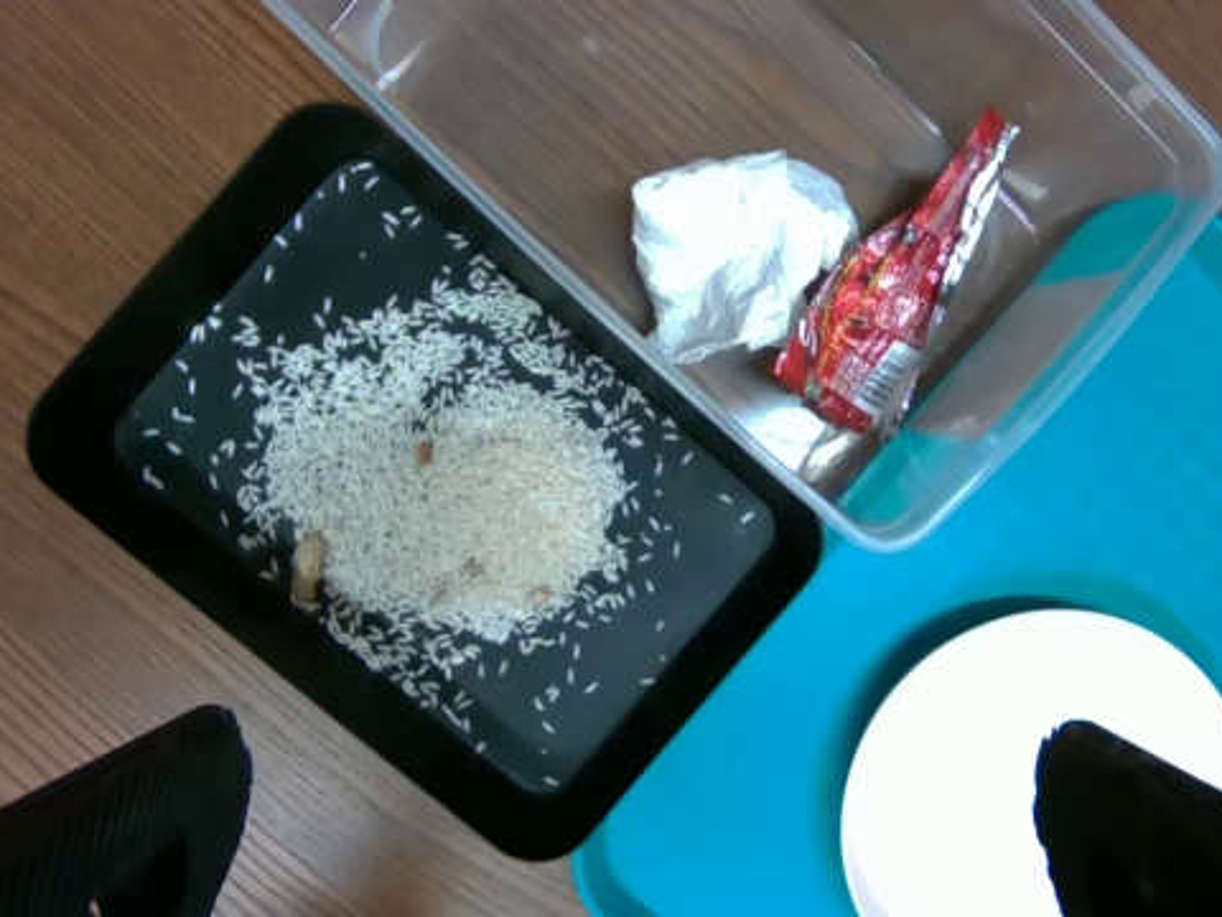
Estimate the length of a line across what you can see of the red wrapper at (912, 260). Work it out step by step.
Actual span ≈ 13.5 cm
Edge pixels: (824, 416), (997, 113)
Span in pixels = √((997 - 824)² + (416 - 113)²) = 349 px
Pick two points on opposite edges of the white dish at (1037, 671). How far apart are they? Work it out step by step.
Actual span ≈ 18.3 cm
Edge pixels: (846, 869), (1195, 665)
Span in pixels = √((1195 - 846)² + (869 - 665)²) = 404 px
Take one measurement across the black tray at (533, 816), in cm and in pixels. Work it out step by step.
Actual span ≈ 27.6 cm
Edge pixels: (163, 260), (685, 717)
Span in pixels = √((685 - 163)² + (717 - 260)²) = 694 px
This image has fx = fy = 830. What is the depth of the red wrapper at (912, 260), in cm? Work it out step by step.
Distance = focal length · actual span / span in pixels = 830 · 13.5 / 349 = 32.1 cm
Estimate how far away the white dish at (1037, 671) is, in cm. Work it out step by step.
Distance = focal length · actual span / span in pixels = 830 · 18.3 / 404 = 37.6 cm
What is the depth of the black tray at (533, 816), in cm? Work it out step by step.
Distance = focal length · actual span / span in pixels = 830 · 27.6 / 694 = 33.0 cm
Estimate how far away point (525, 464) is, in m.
0.357
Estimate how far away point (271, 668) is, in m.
0.359
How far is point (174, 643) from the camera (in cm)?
35.5
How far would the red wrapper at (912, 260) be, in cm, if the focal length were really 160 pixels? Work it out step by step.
Distance = focal length · actual span / span in pixels = 160 · 13.5 / 349 = 6.2 cm
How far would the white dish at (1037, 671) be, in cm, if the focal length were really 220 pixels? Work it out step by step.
Distance = focal length · actual span / span in pixels = 220 · 18.3 / 404 = 10.0 cm
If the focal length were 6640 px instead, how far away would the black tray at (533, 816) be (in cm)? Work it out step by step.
Distance = focal length · actual span / span in pixels = 6640 · 27.6 / 694 = 264.1 cm
